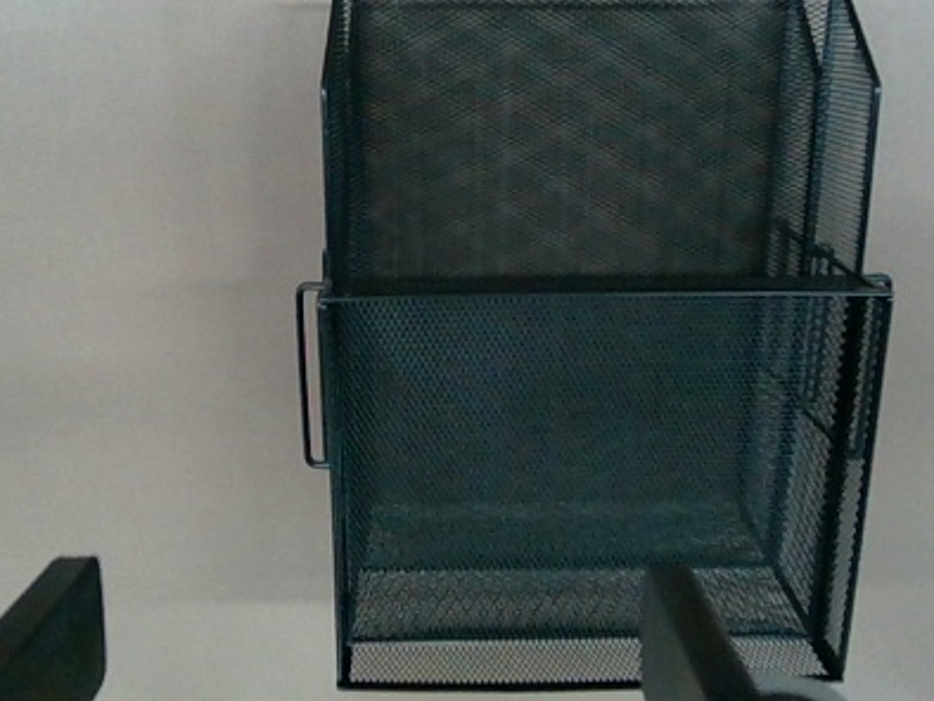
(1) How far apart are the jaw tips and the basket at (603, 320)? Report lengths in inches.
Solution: 15.7
